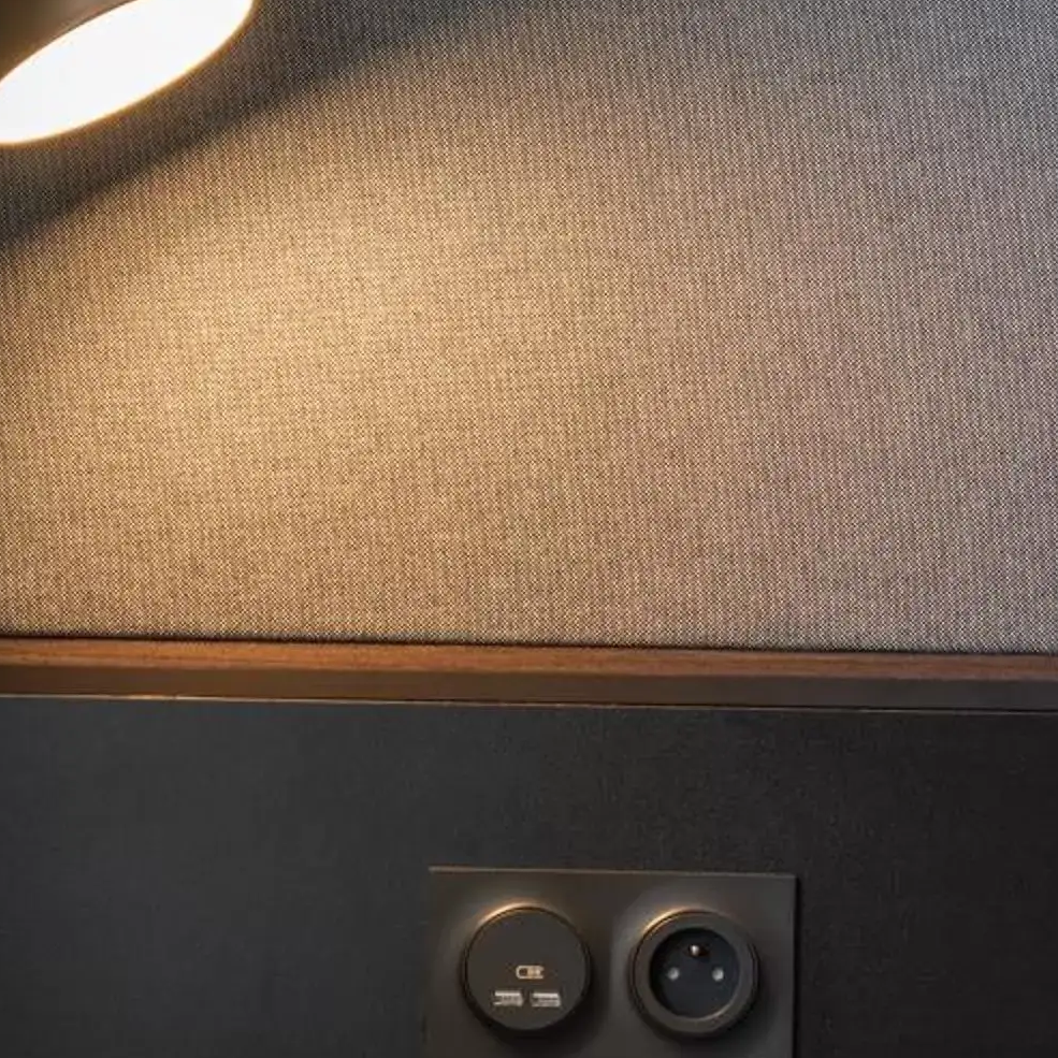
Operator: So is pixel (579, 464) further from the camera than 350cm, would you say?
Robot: nope
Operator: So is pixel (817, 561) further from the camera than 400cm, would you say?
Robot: nope
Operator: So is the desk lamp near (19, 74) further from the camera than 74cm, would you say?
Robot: yep
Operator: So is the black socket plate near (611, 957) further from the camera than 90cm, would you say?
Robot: yep
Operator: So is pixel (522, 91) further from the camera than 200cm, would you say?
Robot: nope
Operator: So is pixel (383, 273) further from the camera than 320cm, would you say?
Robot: nope
